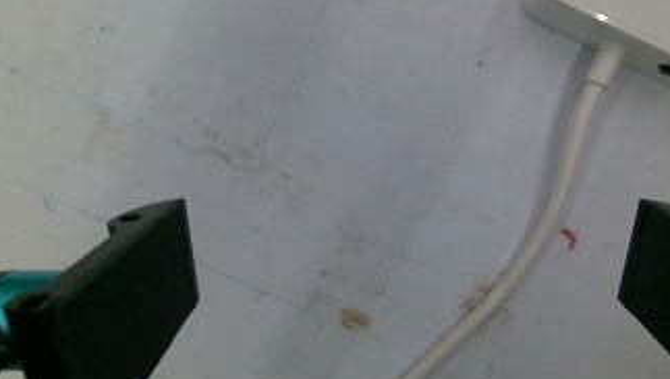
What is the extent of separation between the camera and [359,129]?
215 millimetres

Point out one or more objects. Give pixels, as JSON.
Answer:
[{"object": "cord", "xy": [507, 272]}]

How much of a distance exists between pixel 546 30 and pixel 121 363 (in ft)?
0.677

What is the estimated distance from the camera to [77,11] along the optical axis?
0.733 feet

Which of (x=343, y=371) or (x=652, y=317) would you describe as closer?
(x=652, y=317)

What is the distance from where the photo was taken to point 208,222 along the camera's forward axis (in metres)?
0.229

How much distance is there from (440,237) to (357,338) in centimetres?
6.8

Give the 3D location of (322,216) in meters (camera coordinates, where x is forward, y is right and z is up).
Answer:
(0.222, -0.006, -0.013)

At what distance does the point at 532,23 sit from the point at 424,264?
12.2 cm

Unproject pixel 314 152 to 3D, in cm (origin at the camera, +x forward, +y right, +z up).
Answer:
(21.9, -0.9, 1.8)

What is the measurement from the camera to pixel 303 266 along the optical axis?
226 mm

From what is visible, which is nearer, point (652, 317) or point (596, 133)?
point (652, 317)

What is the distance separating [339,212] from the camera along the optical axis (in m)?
0.221

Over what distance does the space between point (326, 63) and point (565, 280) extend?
156 millimetres

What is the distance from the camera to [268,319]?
232 millimetres

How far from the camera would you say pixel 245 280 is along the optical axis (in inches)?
9.09

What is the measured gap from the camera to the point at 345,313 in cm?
22.7
